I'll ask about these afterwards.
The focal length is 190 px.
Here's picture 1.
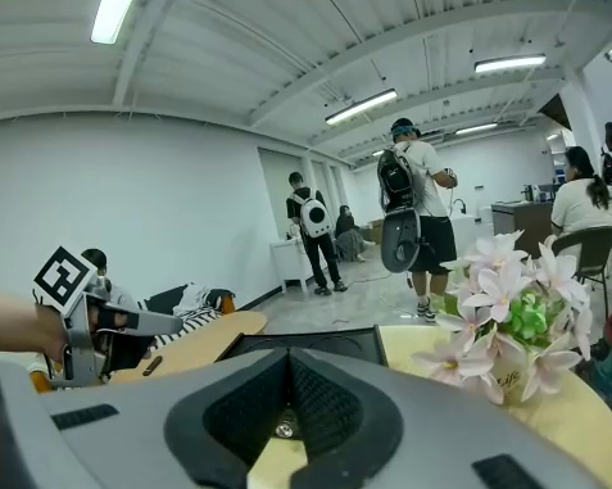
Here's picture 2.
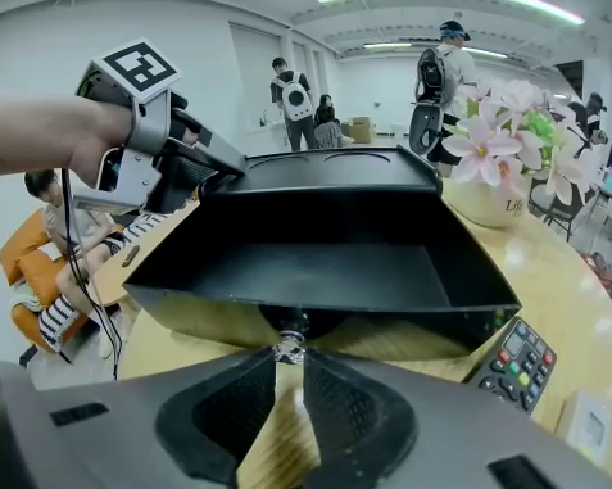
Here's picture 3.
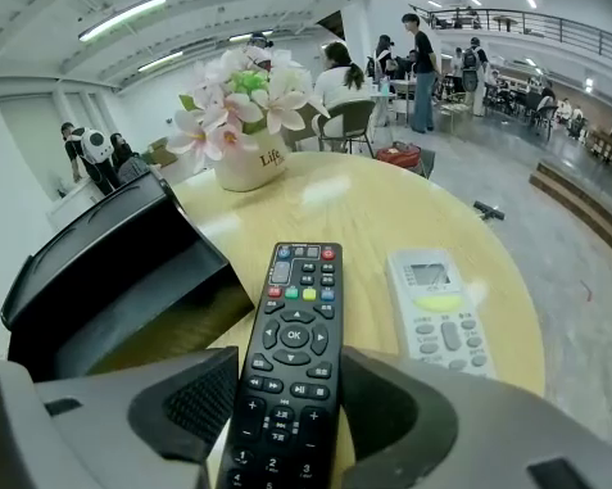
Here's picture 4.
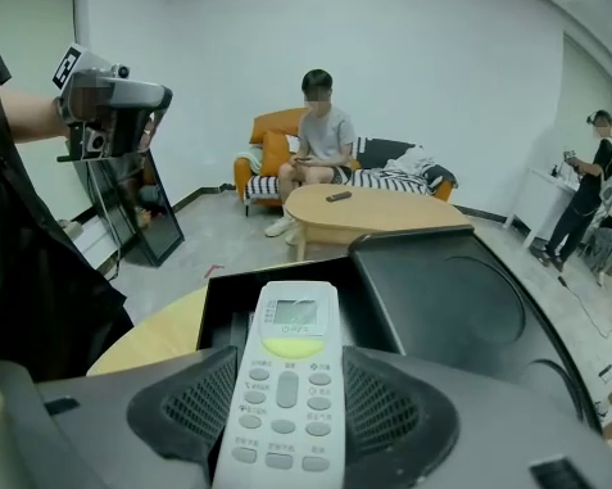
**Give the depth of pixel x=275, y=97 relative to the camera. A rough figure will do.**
approx. 1.6 m

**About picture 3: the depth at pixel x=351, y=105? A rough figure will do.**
approx. 1.3 m

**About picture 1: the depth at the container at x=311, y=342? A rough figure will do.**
approx. 0.3 m

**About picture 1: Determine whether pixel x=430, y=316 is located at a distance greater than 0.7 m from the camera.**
yes

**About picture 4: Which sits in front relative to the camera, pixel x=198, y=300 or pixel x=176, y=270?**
pixel x=198, y=300

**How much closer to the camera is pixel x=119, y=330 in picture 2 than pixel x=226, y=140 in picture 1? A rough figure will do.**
1.7 m

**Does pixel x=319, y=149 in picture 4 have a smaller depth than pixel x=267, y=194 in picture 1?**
yes

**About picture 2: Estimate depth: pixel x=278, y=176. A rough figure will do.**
approx. 0.2 m

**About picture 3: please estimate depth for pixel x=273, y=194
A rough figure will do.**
approx. 0.3 m

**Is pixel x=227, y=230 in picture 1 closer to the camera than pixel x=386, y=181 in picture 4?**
no

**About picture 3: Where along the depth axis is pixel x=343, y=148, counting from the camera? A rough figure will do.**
approx. 2.0 m

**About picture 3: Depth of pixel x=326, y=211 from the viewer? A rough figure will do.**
approx. 0.2 m

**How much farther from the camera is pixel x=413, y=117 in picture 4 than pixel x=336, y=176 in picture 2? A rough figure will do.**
1.3 m

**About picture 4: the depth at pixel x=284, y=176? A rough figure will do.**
approx. 1.4 m

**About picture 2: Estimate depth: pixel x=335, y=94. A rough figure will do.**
approx. 4.9 m

